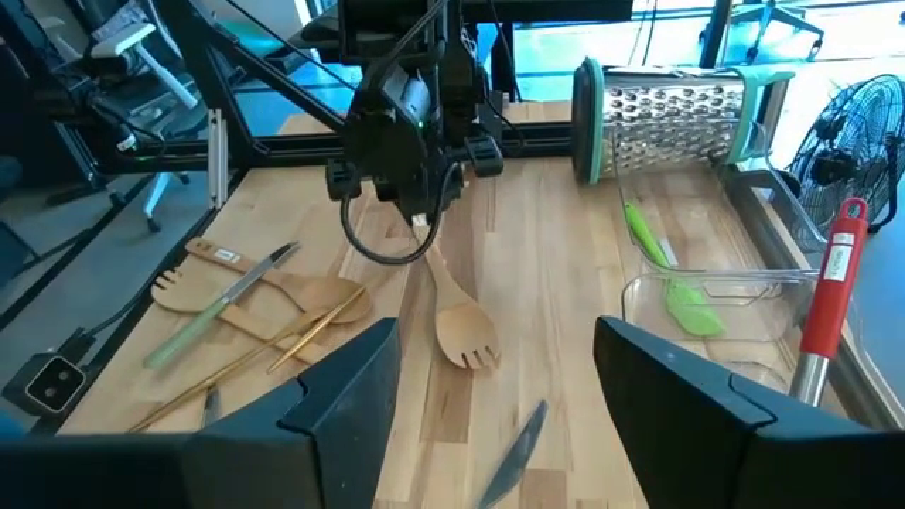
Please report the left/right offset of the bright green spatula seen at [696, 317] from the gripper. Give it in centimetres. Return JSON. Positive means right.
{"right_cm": 23.2}
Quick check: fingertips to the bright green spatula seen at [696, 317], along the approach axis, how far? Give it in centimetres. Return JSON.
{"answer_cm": 32.0}
